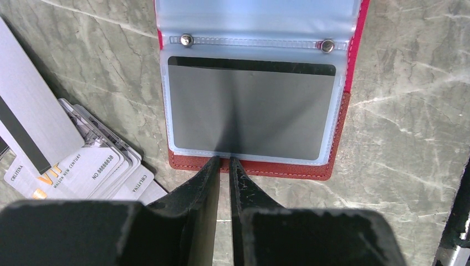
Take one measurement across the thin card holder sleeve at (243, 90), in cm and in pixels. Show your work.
True size: about 10.2 cm
Edges: (162, 90), (350, 90)
Apparent size = 350 - 162 = 188 px
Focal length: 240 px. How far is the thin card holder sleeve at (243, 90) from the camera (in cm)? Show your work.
Depth = focal length * true size / apparent size = 240 * 10.2 / 188 = 13.0 cm
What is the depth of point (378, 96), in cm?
13.1
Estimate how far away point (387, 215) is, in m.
0.161
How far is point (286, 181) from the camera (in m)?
0.158
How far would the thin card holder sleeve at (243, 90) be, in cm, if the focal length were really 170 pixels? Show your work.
Depth = focal length * true size / apparent size = 170 * 10.2 / 188 = 9.2 cm
